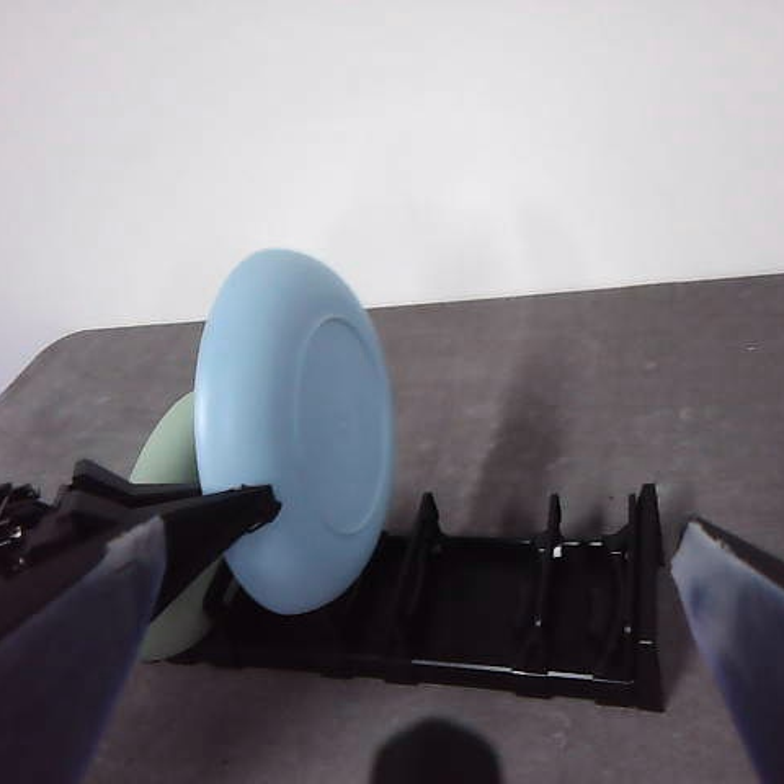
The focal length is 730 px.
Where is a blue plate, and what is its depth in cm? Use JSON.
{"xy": [299, 428], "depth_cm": 38.8}
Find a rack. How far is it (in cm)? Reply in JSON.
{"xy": [543, 628], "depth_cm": 47.2}
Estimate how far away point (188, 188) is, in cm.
86.5
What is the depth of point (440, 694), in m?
0.509
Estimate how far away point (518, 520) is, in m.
0.604
